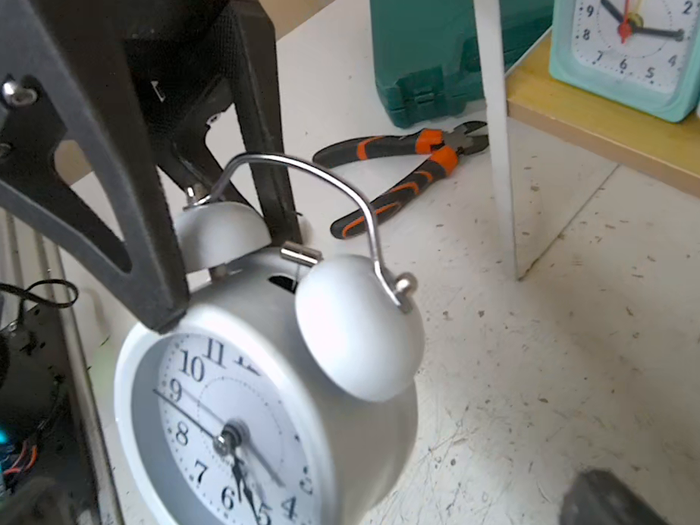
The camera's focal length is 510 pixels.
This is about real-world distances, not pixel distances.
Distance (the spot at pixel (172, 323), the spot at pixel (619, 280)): 12.5 in
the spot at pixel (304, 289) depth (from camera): 4.6 in
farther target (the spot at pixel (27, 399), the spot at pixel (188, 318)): The spot at pixel (27, 399)
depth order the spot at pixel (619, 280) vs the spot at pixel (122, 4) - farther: The spot at pixel (619, 280)
